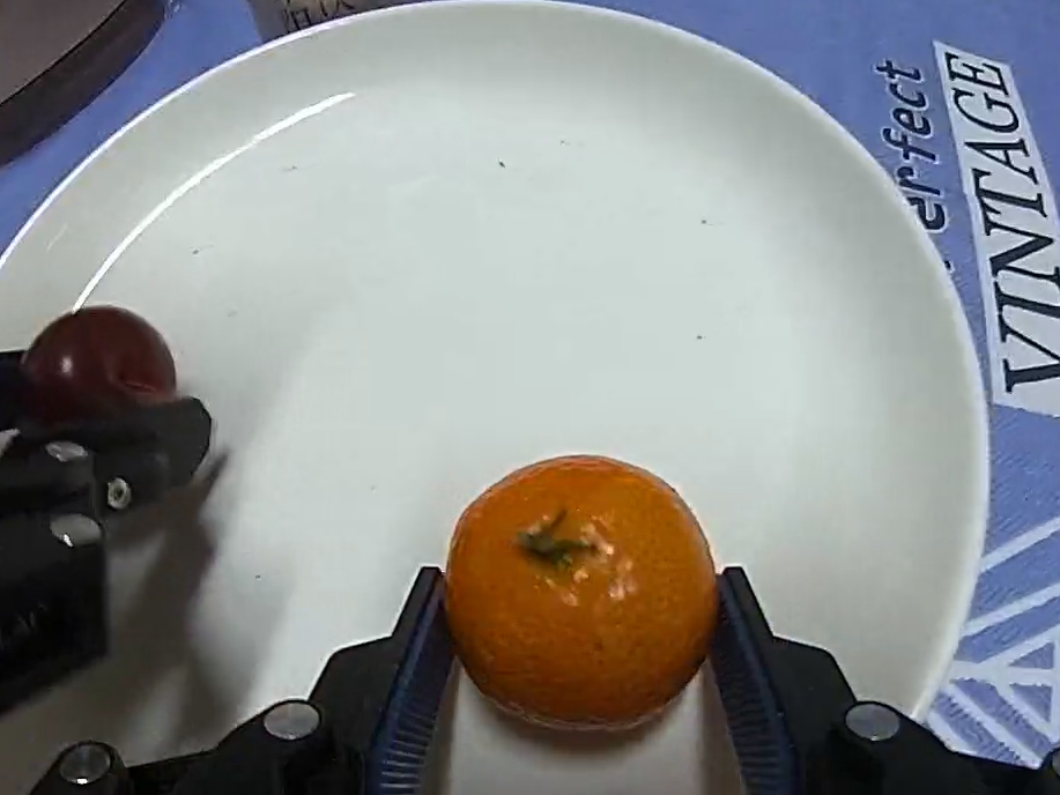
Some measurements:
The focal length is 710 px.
Which direction, right or left, would the tangerine at <578, 566> need to go to end up on the other side of the dark brown fruit at <97, 363> as seen by the camera?
[A] right
[B] left

B

To put the tangerine at <578, 566> on the opposite side of the dark brown fruit at <97, 363> in the camera's view, should it be moved left or right?
[A] left
[B] right

A

In top-left-origin pixel coordinates, is the y of the tangerine at <578, 566> minus the y of the dark brown fruit at <97, 363> positive or negative?
[A] negative
[B] positive

B

